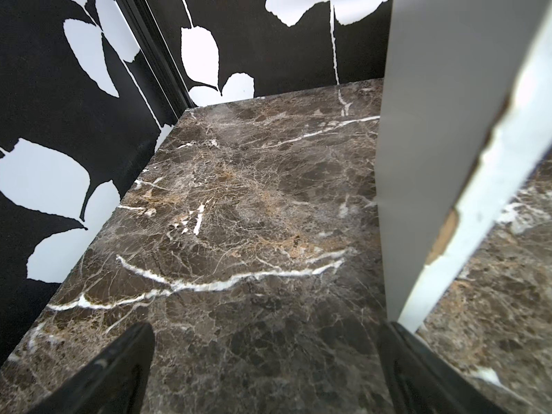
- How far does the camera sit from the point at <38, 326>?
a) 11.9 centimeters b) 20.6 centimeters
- b)
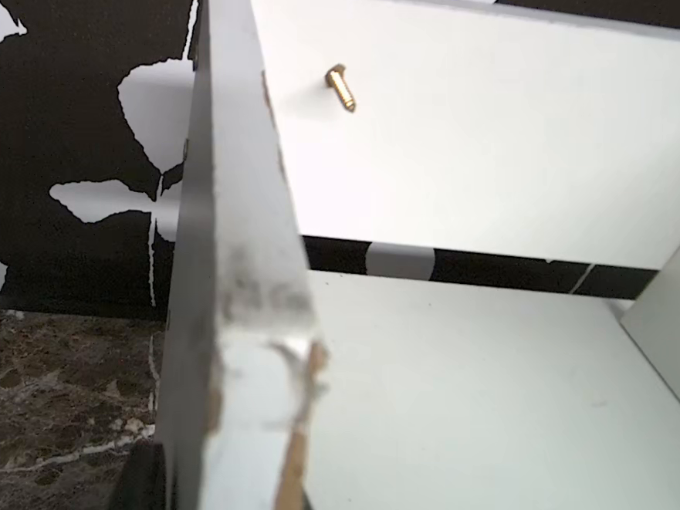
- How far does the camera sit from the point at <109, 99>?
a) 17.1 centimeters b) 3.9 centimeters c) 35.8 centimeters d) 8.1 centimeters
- c)
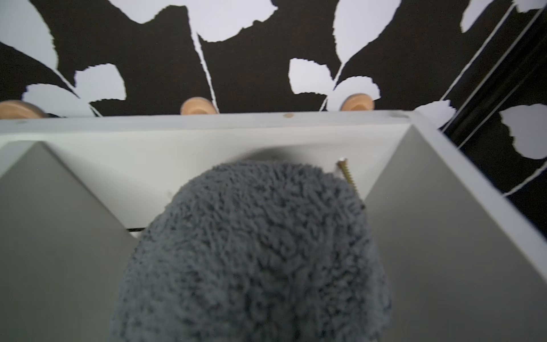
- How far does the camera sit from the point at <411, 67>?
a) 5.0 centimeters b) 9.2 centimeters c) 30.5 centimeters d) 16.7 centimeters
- c)
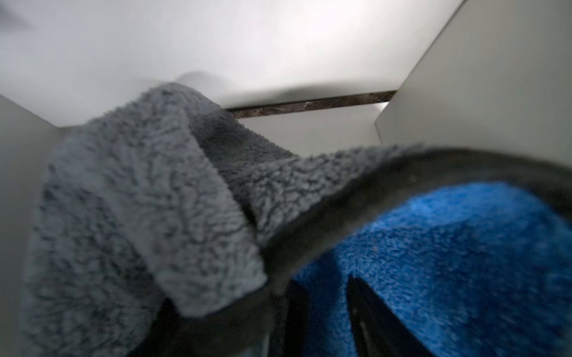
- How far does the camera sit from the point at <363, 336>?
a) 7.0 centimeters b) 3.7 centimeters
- a)
